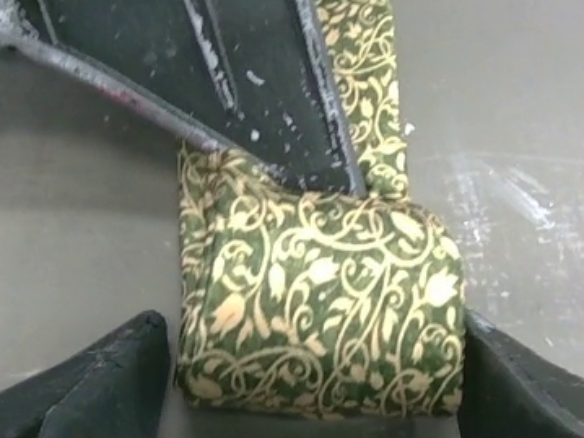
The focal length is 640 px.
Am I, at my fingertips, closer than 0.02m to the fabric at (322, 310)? no
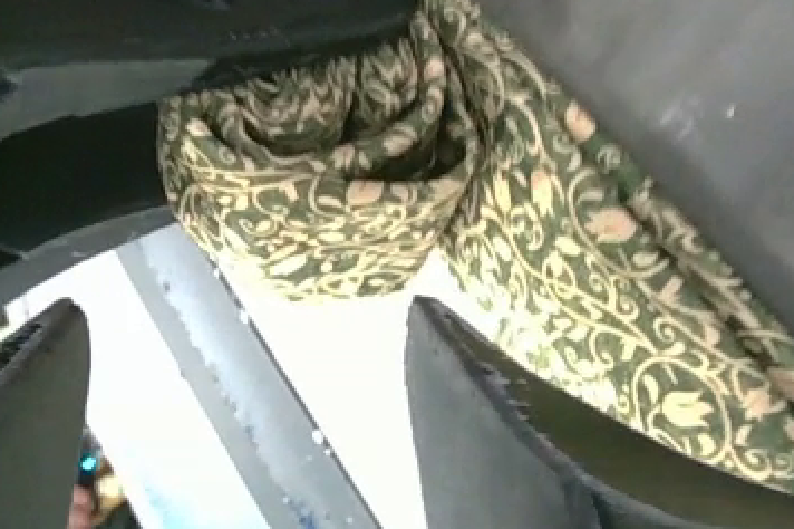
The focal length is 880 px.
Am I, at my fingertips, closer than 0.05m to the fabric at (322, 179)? yes
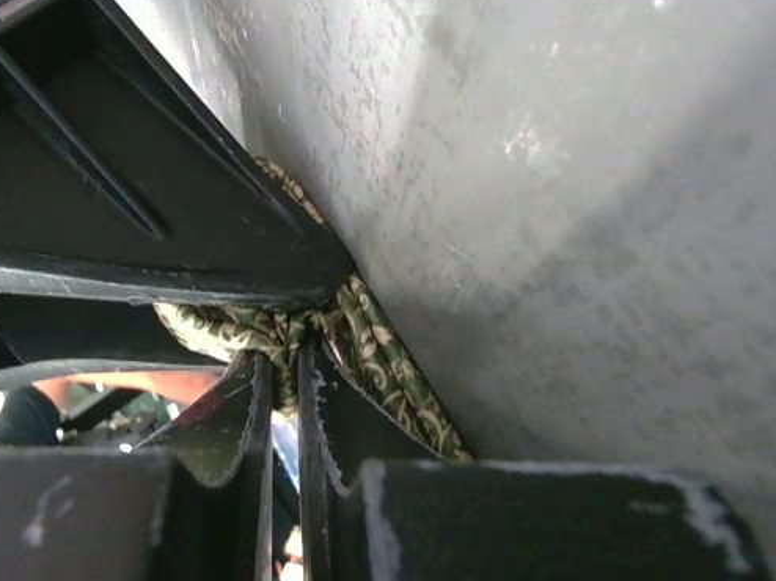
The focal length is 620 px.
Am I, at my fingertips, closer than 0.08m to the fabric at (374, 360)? yes
